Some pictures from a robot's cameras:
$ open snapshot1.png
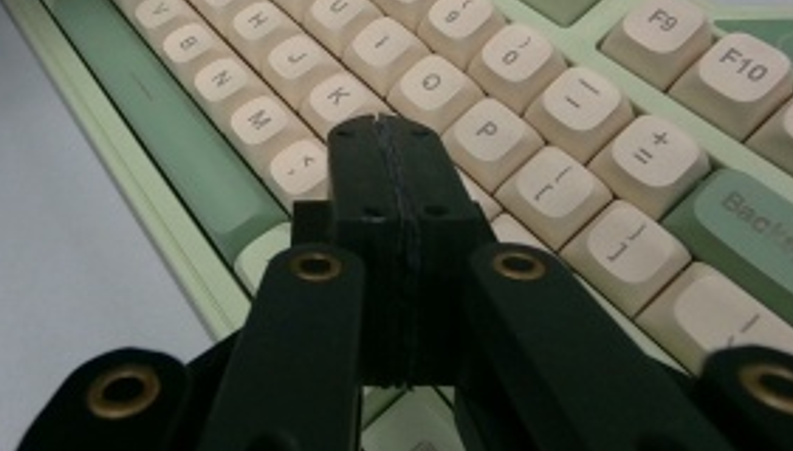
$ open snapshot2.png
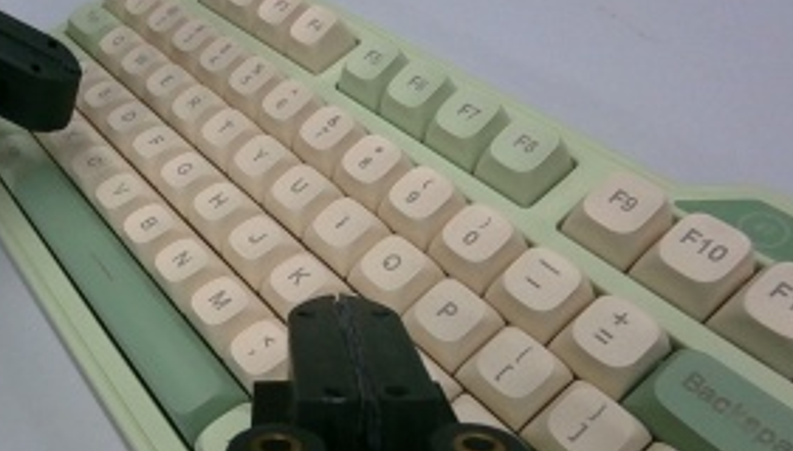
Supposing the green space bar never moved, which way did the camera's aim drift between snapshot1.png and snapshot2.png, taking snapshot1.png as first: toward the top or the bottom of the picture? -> The top
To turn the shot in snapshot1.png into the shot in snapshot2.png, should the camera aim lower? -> No
